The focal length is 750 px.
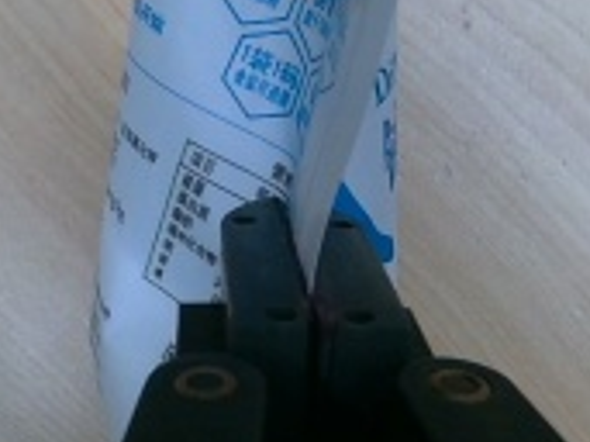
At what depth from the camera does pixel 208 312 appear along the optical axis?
94 millimetres

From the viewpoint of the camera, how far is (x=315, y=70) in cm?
12.5

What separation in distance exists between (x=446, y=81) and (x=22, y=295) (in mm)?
136

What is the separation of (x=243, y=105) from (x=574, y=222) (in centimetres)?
13.7

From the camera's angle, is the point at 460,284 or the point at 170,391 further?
the point at 460,284

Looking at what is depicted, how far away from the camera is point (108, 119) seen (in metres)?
0.208

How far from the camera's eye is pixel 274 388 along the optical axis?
3.17 inches

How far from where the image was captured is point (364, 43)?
4.10 inches

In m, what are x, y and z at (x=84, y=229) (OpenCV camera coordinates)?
(-0.060, 0.002, 0.209)

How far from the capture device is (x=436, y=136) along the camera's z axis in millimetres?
222

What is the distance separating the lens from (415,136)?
22.1cm

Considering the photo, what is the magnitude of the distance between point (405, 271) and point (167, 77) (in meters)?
0.113

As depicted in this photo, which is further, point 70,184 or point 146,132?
point 70,184

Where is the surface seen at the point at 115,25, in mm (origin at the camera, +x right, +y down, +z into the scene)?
(-50, -54, 206)

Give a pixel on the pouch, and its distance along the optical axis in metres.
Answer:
(253, 32), 0.124 metres

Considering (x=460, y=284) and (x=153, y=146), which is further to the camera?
(x=460, y=284)

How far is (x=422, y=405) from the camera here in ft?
0.234

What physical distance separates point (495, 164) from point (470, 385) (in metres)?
0.159
